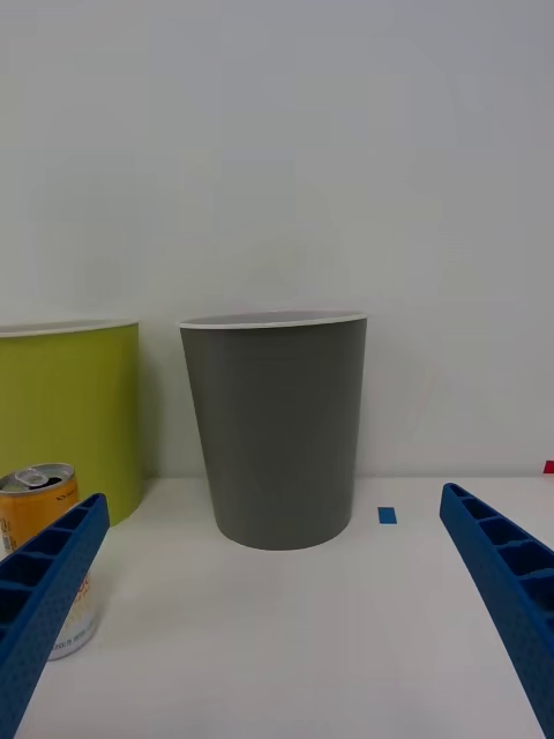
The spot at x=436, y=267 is 27.5 centimeters above the work surface.
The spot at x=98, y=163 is 42.2 centimeters above the work surface.
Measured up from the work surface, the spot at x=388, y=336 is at 19.1 centimeters.
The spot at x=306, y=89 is 48.4 centimeters above the work surface.
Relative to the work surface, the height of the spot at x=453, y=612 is 0.0 centimeters.
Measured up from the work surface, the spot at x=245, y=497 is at 5.7 centimeters.
